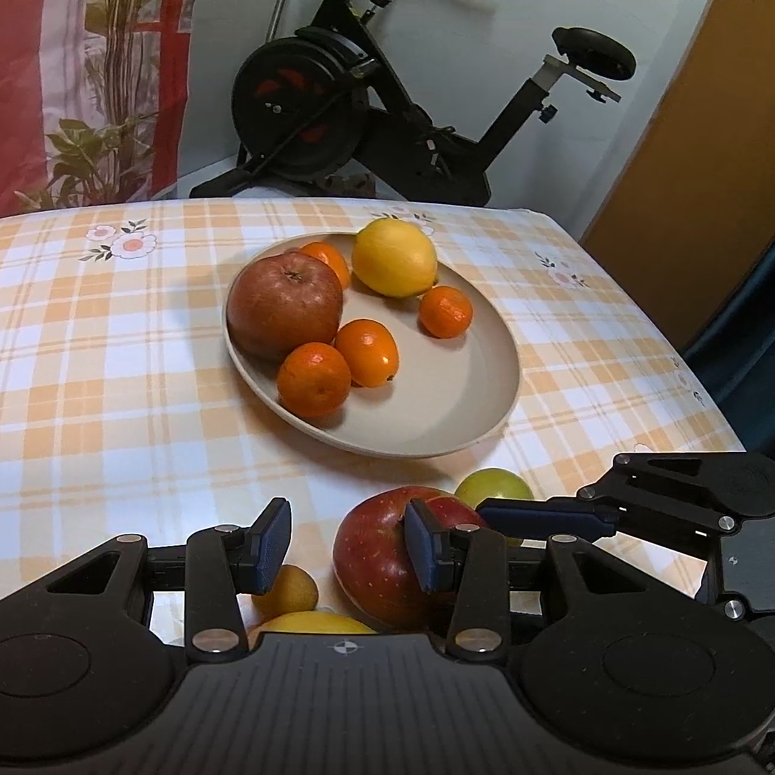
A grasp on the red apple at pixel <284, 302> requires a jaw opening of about 7 centimetres.
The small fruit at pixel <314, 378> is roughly 4 centimetres across.
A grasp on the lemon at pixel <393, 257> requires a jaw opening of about 6 centimetres.
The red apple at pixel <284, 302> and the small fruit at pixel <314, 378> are 4 centimetres apart.
